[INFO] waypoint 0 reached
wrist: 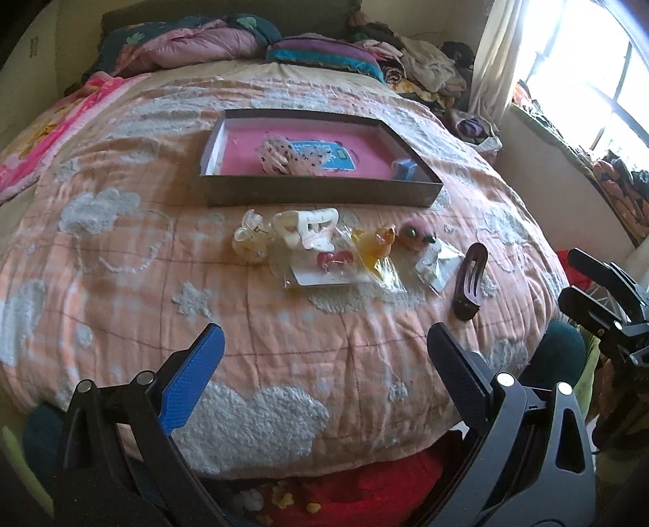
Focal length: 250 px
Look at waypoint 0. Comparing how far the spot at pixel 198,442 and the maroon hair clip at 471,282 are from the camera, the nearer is the spot at pixel 198,442.
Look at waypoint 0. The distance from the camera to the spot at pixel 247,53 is 0.94 m.
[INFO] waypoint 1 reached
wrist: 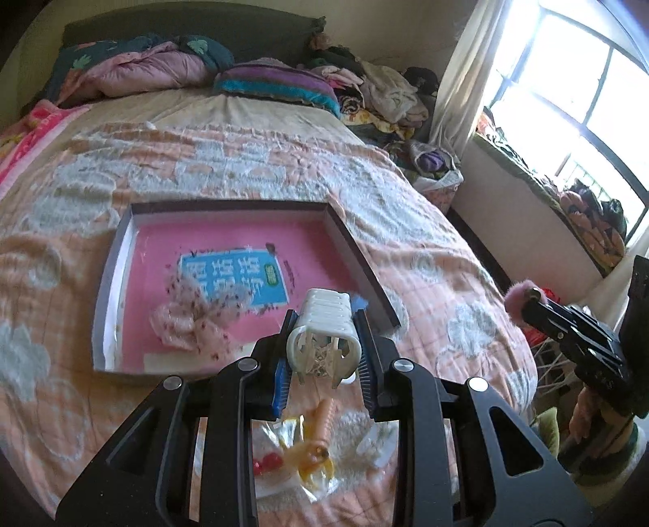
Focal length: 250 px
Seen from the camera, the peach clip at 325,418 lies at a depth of 0.19 m.
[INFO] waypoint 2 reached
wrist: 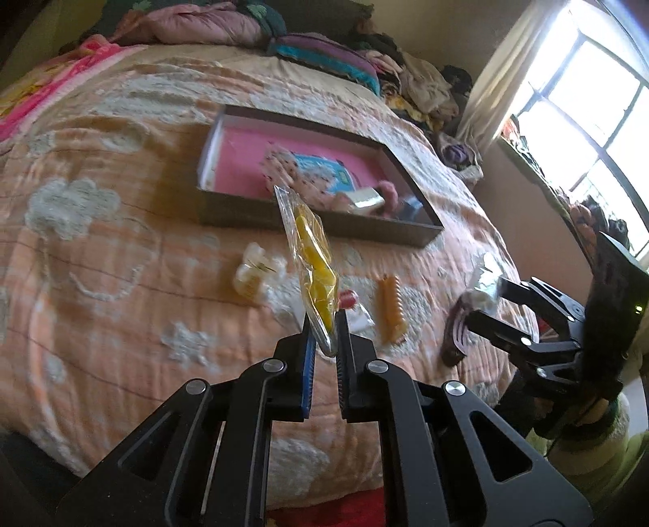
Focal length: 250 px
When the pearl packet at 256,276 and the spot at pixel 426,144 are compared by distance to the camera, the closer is the pearl packet at 256,276.
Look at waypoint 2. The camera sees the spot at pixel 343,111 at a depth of 0.61 m.
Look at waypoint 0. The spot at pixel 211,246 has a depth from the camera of 0.22 m.
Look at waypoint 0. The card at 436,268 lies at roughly 0.25 m from the camera.
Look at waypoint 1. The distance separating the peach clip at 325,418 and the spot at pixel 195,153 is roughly 0.52 m.
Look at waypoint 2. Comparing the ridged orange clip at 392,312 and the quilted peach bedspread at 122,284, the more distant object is the ridged orange clip.
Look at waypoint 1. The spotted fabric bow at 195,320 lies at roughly 0.20 m from the camera.
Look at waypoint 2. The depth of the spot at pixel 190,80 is 0.40 m.
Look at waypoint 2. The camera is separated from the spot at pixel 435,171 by 0.58 m.
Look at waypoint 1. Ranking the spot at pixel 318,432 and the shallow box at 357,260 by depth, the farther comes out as the shallow box at 357,260.
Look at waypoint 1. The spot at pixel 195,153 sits 0.45 m from the camera.
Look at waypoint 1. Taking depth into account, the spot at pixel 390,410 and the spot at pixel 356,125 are 1.70 m apart.
